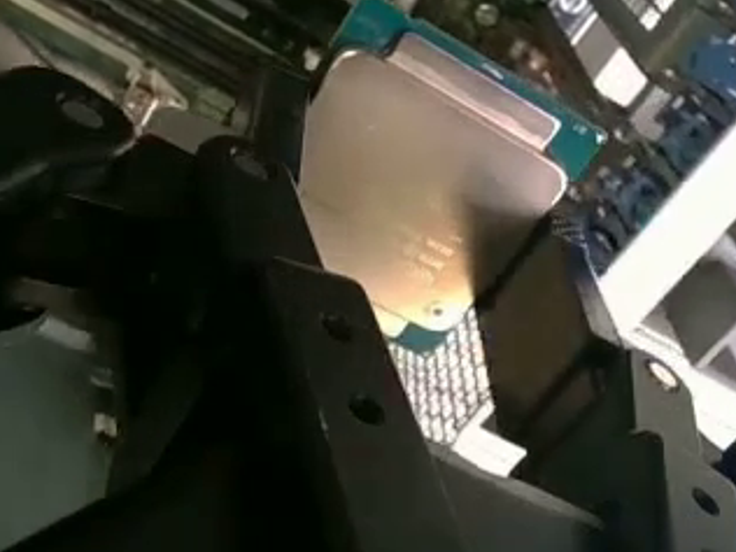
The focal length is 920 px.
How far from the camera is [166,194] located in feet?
0.358

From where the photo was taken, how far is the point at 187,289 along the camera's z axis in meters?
0.098

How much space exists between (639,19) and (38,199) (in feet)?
0.659

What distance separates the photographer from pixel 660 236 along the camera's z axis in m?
0.212

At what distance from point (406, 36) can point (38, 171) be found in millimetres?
59

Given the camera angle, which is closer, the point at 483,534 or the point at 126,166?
the point at 483,534

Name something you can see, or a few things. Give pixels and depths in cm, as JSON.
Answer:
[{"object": "cpu", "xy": [418, 187], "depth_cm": 14.3}]

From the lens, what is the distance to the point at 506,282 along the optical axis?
152mm

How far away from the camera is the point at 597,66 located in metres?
0.267

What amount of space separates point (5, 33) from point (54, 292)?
27.0cm

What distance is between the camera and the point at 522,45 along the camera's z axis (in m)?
0.301

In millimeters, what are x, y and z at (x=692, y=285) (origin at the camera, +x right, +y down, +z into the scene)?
(148, 4, 416)

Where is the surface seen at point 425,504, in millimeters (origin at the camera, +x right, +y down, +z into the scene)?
(4, 18, 73)

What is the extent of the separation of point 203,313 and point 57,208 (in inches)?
0.82

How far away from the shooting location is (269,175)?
114mm

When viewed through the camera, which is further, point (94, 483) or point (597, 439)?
point (94, 483)

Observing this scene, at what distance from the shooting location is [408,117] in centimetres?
13.8

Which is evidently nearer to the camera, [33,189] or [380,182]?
[33,189]
